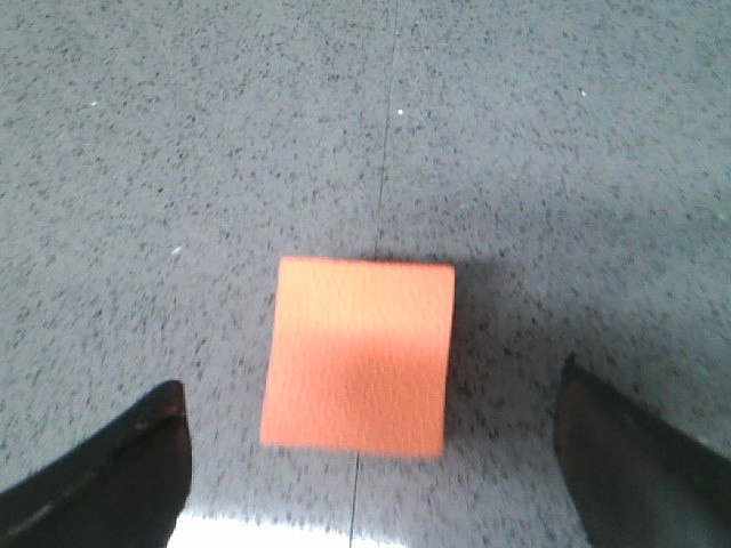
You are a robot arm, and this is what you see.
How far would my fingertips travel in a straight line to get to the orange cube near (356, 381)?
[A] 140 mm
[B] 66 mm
[B]
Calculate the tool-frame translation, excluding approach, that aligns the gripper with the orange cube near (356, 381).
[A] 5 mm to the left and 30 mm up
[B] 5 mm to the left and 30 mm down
[B]
